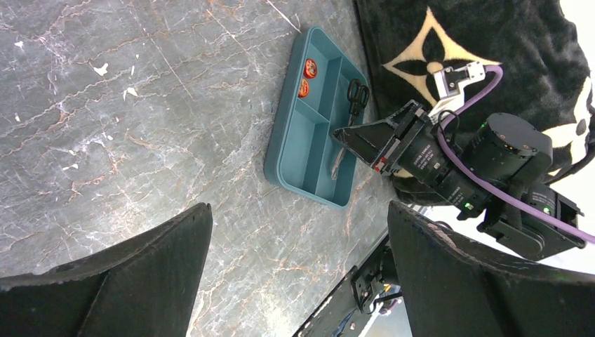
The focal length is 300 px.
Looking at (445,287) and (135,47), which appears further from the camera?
(135,47)

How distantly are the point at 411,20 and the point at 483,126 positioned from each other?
0.224 meters

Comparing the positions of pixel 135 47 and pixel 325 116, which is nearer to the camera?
pixel 135 47

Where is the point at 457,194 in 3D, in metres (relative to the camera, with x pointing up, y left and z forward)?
(-0.028, -0.179, 0.349)

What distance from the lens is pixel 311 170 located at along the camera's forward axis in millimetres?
407

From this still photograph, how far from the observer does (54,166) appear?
20.9cm

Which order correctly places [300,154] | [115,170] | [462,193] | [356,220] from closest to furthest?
[115,170] < [462,193] < [300,154] < [356,220]

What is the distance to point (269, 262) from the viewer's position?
14.23 inches

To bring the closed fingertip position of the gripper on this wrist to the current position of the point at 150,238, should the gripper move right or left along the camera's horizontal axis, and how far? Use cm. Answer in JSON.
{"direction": "left", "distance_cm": 4.6}

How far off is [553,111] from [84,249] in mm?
616

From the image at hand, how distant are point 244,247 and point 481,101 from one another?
1.334ft

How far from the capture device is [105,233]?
0.232 m

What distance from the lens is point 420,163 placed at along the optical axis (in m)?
0.370

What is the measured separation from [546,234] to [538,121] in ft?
0.748

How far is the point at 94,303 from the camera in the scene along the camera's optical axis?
64mm

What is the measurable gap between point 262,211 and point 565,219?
34.3 centimetres

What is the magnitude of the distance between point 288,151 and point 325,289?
0.215 meters

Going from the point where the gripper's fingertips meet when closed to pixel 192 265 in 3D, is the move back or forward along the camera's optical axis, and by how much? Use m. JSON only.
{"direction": "back", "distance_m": 0.030}

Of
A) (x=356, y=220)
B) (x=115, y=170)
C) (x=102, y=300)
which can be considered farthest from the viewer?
(x=356, y=220)

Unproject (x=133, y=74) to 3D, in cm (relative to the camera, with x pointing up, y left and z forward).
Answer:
(7.8, 13.9, 24.7)

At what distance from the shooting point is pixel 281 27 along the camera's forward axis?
377 mm

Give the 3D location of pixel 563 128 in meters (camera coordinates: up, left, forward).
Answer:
(0.065, -0.412, 0.473)

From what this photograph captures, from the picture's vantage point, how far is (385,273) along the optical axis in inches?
21.77

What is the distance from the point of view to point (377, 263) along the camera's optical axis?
1.802 feet

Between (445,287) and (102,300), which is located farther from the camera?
(445,287)

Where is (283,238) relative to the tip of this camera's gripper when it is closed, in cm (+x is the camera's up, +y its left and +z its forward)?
(-6.7, 2.2, 23.0)

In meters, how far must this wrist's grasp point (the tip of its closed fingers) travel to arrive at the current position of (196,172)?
0.173
